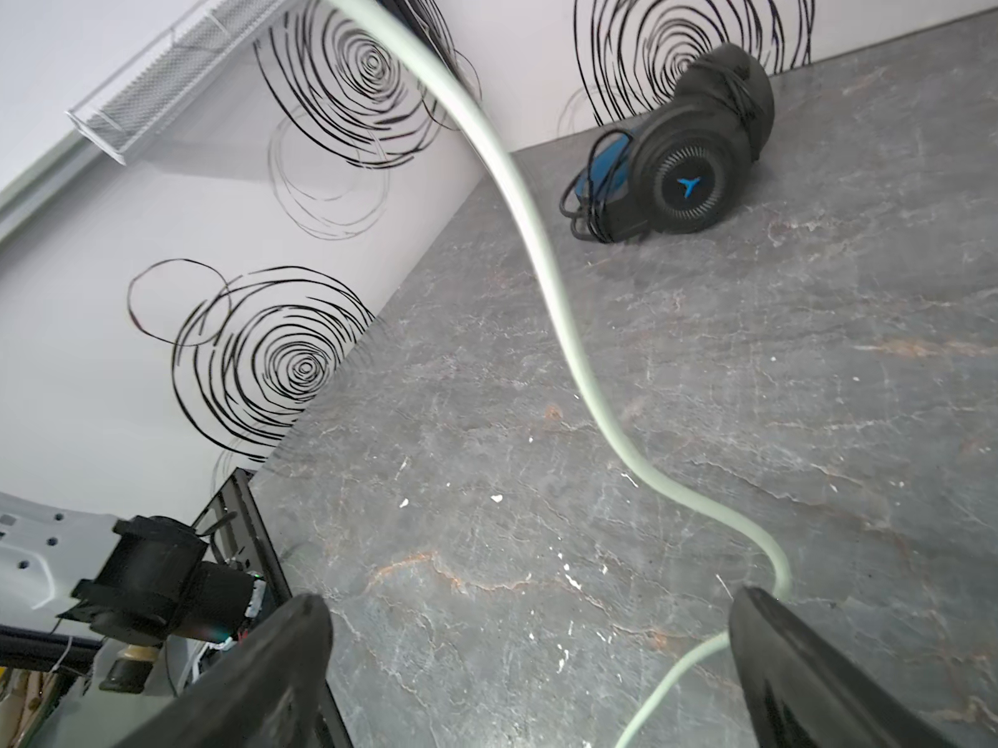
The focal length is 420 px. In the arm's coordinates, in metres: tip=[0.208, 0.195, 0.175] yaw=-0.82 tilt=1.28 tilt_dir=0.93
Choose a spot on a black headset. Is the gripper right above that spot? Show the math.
Black headset: pixel (664, 180)
Where the gripper would land: (714, 707)
Offset right in the picture ≈ 0.077 m, after correcting for the viewing angle (in raw pixels, the point is left of the landing spot)
Offset up in the picture ≈ 0.320 m
Picture right, in the arm's axes = (cos(yaw), sin(yaw)) = (cos(-0.82), sin(-0.82)) = (0.682, -0.731)
Picture up, in the arm's axes = (-sin(yaw), cos(yaw)) = (0.731, 0.682)
Move = offset right * picture right + offset up * picture up = 0.077 * (0.682, -0.731) + 0.320 * (0.731, 0.682) = (0.286, 0.162) m
Target = tip + move = (0.208, 0.195) + (0.286, 0.162) = (0.494, 0.357) m
Distance to move = sqrt(0.286^2 + 0.162^2) = 0.329 m
Lined up (within 0.02 m)? 0.329 >= 0.02, so no
